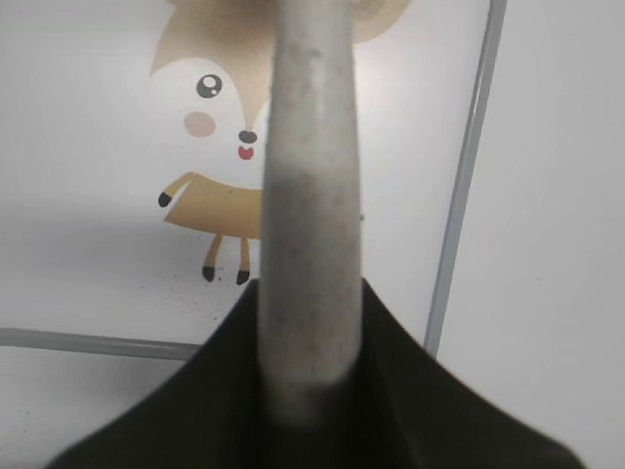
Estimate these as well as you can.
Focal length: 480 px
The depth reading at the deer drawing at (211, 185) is 218 millimeters.
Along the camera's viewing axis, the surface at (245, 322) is 97 millimeters out.
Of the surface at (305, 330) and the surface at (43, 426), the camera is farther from the surface at (43, 426).
